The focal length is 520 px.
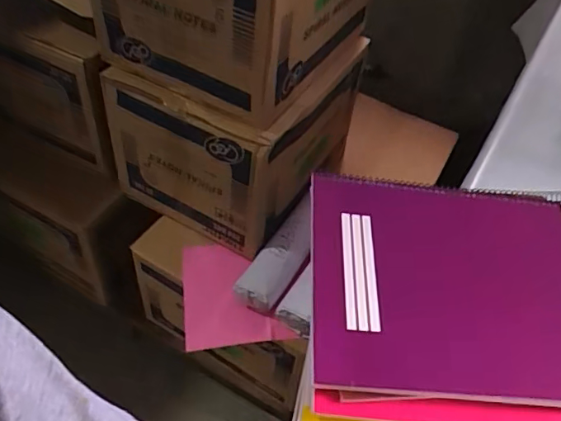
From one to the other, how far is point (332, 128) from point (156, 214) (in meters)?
0.391

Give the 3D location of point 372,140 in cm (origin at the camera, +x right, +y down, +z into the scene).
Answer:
(22.9, -17.3, 129.1)

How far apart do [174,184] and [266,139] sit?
8.92 inches

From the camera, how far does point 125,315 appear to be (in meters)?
1.146

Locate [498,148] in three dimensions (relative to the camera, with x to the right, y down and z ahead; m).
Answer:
(0.291, -0.083, 0.694)

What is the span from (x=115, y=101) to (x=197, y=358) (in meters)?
0.573

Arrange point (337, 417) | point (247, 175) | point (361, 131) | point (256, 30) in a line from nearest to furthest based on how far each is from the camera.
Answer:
point (337, 417) < point (256, 30) < point (247, 175) < point (361, 131)

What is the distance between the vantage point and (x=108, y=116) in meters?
0.869

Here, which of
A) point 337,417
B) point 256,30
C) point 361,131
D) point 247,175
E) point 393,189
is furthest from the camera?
point 361,131

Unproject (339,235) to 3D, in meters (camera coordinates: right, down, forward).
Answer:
(0.051, 0.022, 0.447)

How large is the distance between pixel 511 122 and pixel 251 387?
709 millimetres

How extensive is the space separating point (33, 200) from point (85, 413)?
0.842m

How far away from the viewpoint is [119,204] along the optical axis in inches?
39.20

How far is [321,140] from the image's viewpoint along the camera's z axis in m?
1.019

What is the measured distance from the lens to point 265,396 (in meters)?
1.062

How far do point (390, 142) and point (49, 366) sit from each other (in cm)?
111.9

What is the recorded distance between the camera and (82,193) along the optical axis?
39.73 inches

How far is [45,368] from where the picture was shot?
273 mm

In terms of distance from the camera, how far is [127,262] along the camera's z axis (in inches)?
40.23

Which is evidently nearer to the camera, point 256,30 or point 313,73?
point 256,30

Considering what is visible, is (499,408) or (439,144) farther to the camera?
(439,144)

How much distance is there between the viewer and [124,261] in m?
1.024

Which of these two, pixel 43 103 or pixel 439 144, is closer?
pixel 43 103
